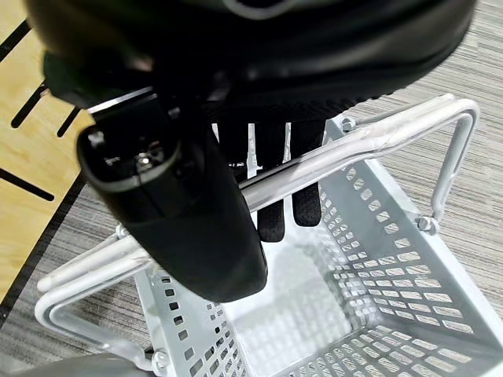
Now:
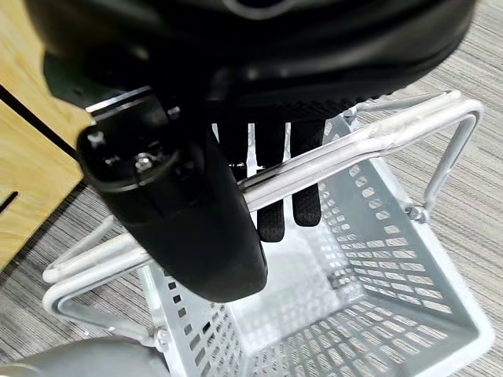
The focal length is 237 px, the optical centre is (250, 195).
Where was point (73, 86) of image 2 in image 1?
on the gripper
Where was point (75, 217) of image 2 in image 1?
[53, 256]
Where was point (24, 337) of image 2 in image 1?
out of view
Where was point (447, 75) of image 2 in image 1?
hidden
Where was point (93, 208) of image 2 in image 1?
[70, 243]
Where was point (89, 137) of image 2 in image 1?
on the gripper
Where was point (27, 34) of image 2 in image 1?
out of view
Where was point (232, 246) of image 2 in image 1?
on the gripper
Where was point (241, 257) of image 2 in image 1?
on the gripper
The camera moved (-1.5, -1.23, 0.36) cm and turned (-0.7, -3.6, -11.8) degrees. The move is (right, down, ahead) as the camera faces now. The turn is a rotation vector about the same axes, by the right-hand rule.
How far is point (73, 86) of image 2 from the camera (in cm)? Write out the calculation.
Match in image 1: it moves with the camera, so can't triangulate
Depth by eye ≈ 5.3 cm
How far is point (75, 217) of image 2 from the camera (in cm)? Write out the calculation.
Match in image 1: (53, 256)
Lens distortion: small
With the camera's turn undone = (53, 256) rotated by (0.7, 3.6, 11.8) degrees = (70, 212)
Shift in x = 70 - 75 = -5 px, too small to triangulate
Depth by eye ≈ 63.2 cm
